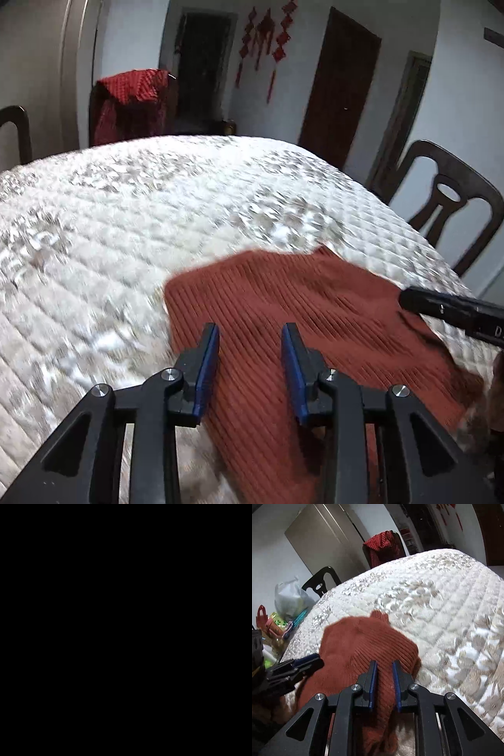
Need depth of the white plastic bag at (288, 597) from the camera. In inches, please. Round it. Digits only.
29
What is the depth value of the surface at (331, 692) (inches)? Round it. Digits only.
5
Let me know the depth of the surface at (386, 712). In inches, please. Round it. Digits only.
3
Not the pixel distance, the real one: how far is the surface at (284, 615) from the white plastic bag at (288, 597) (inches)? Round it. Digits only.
7
